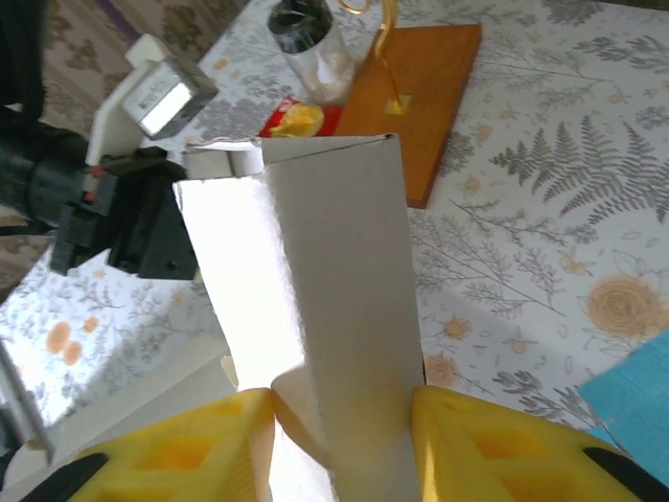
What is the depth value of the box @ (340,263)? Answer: Looks like 76 millimetres.
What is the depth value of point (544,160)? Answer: Looks like 359 millimetres.
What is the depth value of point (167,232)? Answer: Looks like 234 millimetres.
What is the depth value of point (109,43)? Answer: Looks like 596 millimetres.
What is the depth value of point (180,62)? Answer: Looks like 217 millimetres.
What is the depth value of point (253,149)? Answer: Looks like 67 millimetres.
